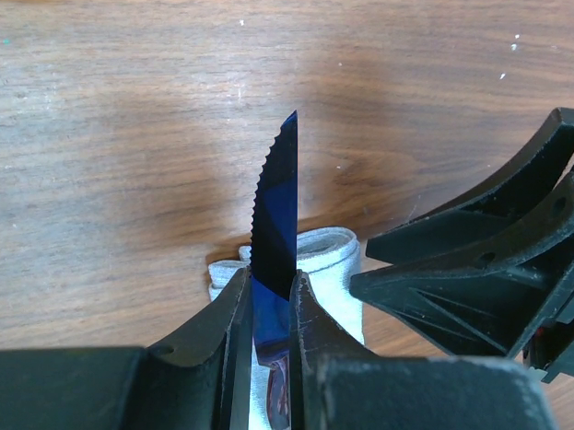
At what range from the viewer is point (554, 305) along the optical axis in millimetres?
128

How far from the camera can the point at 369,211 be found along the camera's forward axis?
23.4 centimetres

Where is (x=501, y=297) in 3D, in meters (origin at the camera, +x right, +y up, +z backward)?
(0.093, -0.036, -0.152)

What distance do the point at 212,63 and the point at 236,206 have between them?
75 mm

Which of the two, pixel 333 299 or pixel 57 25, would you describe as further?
pixel 333 299

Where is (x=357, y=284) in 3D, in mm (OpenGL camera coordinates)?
(38, -37, -194)

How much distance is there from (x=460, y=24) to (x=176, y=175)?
0.641ft

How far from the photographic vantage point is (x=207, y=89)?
18.4cm

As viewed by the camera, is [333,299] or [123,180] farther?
[333,299]

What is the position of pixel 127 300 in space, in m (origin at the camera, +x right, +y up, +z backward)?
(-0.088, -0.047, -0.197)

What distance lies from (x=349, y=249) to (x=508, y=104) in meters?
0.162

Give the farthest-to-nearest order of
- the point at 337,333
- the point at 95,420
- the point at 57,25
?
1. the point at 57,25
2. the point at 337,333
3. the point at 95,420

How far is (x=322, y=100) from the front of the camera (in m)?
0.205

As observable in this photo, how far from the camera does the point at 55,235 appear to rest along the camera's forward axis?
0.582ft

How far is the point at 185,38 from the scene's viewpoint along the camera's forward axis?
6.87 inches

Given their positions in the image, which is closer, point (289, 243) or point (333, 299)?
point (289, 243)

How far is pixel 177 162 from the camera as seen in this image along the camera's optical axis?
0.188 metres

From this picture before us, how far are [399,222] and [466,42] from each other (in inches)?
4.81

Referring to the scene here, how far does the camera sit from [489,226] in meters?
0.176

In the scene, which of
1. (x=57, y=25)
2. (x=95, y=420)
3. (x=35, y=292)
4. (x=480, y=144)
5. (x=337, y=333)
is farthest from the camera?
(x=480, y=144)

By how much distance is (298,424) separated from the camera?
6.1cm

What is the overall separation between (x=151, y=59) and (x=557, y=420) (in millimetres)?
510

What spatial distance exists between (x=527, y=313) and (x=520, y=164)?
66 millimetres
